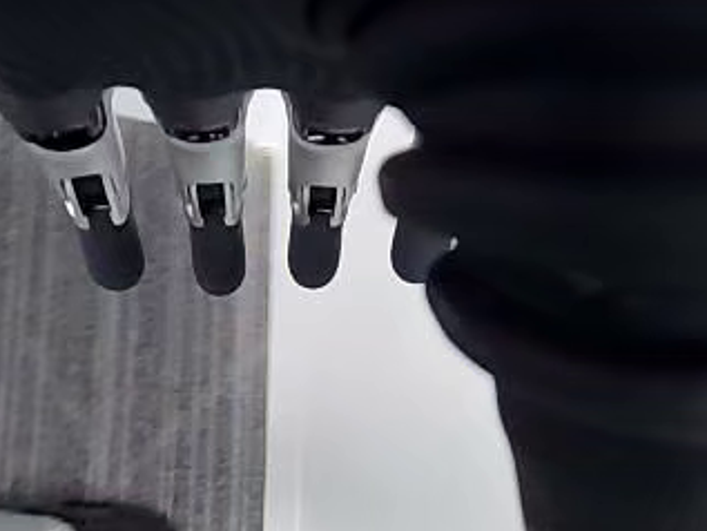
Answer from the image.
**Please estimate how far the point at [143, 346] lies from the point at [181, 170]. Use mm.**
425 mm

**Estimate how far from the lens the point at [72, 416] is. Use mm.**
523 mm

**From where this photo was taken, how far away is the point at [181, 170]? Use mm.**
163 mm

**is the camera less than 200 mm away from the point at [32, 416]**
no

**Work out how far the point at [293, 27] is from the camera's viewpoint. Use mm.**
75 mm

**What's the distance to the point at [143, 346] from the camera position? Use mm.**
555 mm

